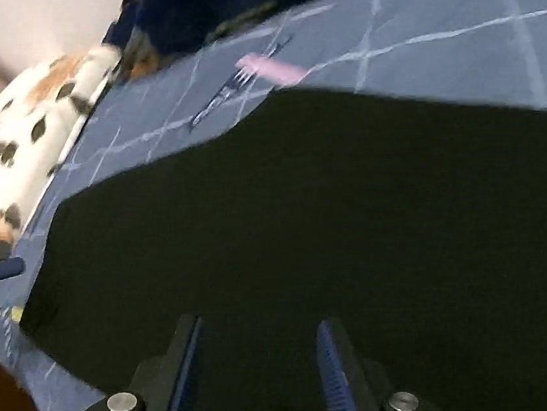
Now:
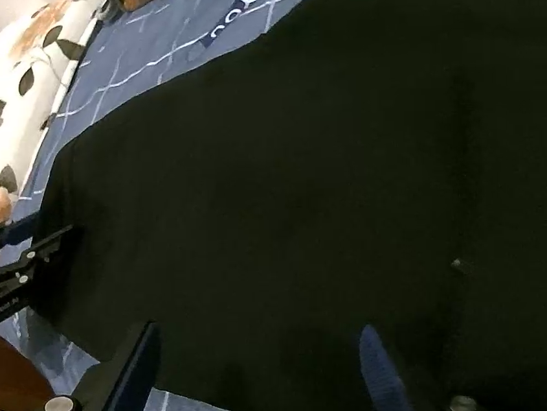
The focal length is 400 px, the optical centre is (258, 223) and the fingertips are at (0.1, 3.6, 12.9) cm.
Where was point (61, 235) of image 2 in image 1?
[54, 274]
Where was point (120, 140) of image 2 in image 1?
[113, 202]
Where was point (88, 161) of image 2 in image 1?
[84, 217]
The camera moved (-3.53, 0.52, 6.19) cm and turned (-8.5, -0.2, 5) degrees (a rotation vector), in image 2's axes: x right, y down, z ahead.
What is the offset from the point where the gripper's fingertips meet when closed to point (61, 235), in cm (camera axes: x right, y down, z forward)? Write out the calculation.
Match in image 1: (54, 274)
Lens distortion: too large to triangulate
Estimated depth ≈ 28.1 cm
Right of the camera ≈ -15.2 cm
Down from the camera ≈ 0.9 cm
From the fingertips = (right, down, depth) − fingertips = (-15.2, 0.9, 28.1) − (0.1, 3.6, 12.9) = (-15.3, -2.7, 15.2) cm
Between the fingers? no
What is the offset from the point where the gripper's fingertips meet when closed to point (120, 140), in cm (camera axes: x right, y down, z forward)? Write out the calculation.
Match in image 1: (113, 202)
Lens distortion: too large to triangulate
Estimated depth ≈ 27.3 cm
Right of the camera ≈ -10.0 cm
Down from the camera ≈ -6.0 cm
From the fingertips = (right, down, depth) − fingertips = (-10.0, -6.0, 27.3) − (0.1, 3.6, 12.9) = (-10.1, -9.6, 14.4) cm
Between the fingers? no
